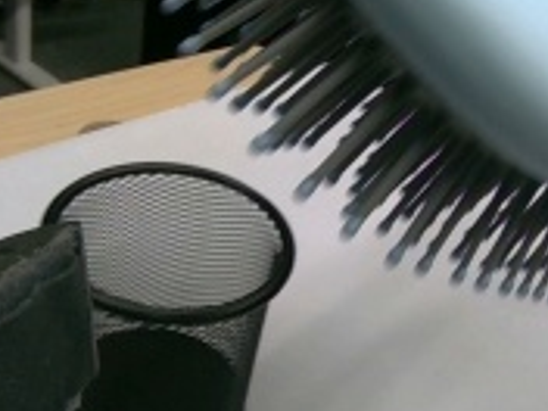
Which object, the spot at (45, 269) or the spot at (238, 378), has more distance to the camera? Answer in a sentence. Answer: In terms of distance to the camera, between the spot at (45, 269) and the spot at (238, 378) the larger belongs to the spot at (238, 378).
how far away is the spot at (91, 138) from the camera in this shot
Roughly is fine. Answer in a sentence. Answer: The distance between the lens and the spot at (91, 138) is 0.47 m.
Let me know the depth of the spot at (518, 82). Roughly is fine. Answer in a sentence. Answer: The camera's distance to the spot at (518, 82) comes out to 0.10 m.
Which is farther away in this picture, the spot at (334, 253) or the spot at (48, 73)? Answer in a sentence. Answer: Depth comparison of the spot at (334, 253) and the spot at (48, 73): the farther is the spot at (48, 73).
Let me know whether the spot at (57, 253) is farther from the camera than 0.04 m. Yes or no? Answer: Yes
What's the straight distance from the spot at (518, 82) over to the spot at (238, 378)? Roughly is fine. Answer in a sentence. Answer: The distance of the spot at (518, 82) from the spot at (238, 378) is about 0.19 m.
